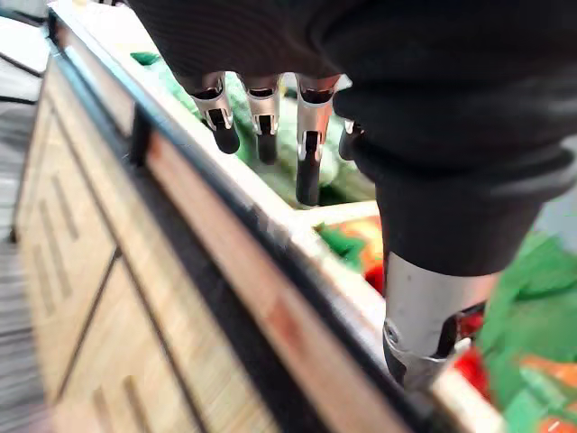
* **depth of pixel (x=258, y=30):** 0.067 m
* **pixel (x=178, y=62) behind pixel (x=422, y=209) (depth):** 0.027 m
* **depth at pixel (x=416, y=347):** 0.081 m
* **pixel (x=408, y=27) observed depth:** 0.043 m
